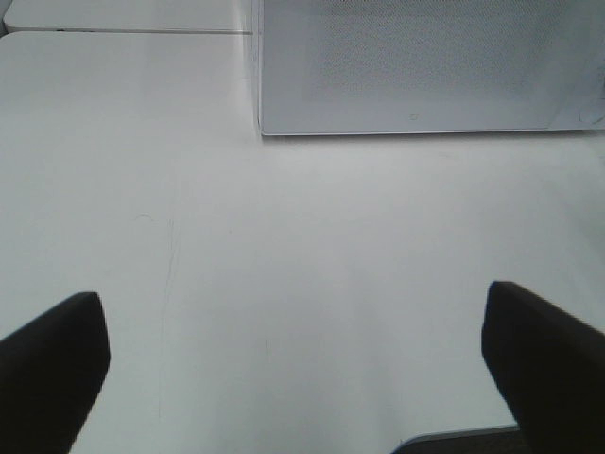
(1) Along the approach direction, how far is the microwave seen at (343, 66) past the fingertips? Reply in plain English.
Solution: Counting only the direction the gripper points, the microwave is ahead of the jaw tips by 15.6 in.
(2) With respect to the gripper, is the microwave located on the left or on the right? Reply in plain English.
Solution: Compared with the jaws, the microwave is off to the right.
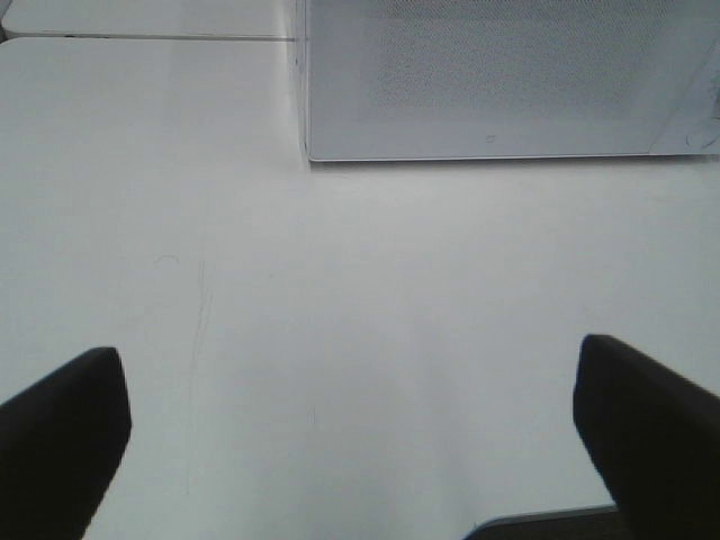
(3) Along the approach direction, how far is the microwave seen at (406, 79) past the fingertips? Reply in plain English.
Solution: Counting only the direction the gripper points, the microwave is ahead of the jaw tips by 15.6 in.
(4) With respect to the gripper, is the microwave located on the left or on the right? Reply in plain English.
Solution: Compared with the jaws, the microwave is off to the right.
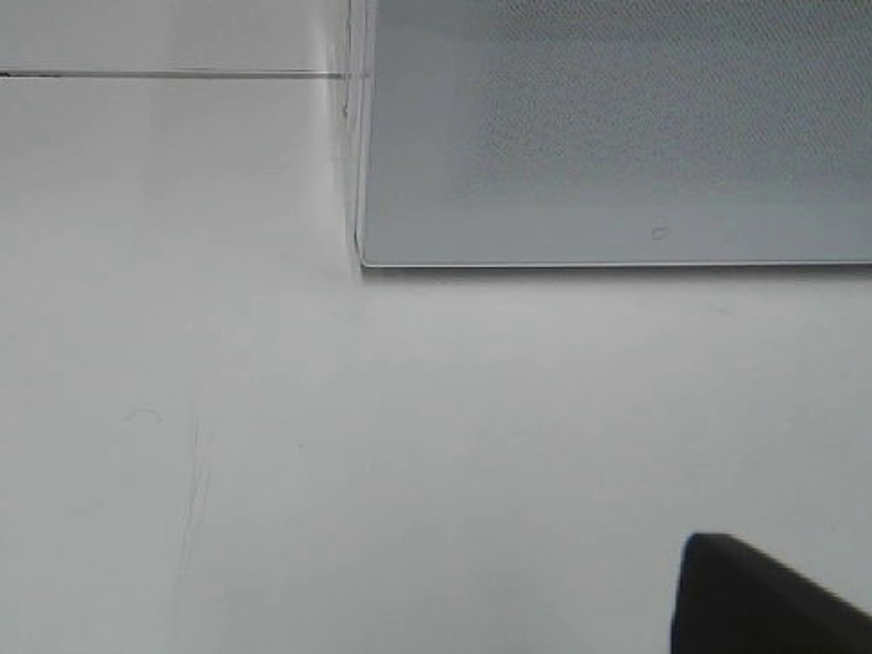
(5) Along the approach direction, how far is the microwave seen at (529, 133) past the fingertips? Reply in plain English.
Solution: Counting only the direction the gripper points, the microwave is ahead of the jaw tips by 15.3 in.
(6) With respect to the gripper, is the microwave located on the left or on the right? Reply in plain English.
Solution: Compared with the jaws, the microwave is off to the right.
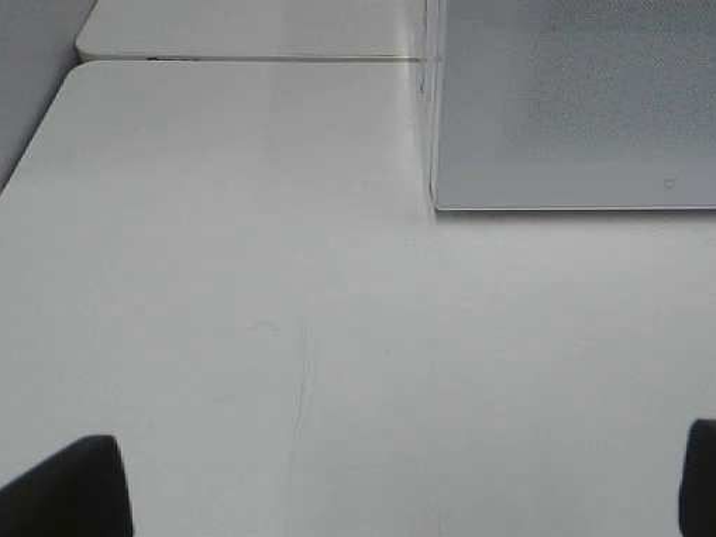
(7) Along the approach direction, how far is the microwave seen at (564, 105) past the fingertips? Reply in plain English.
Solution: Counting only the direction the gripper points, the microwave is ahead of the jaw tips by 15.3 in.
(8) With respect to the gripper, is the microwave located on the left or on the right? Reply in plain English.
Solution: Compared with the jaws, the microwave is off to the right.
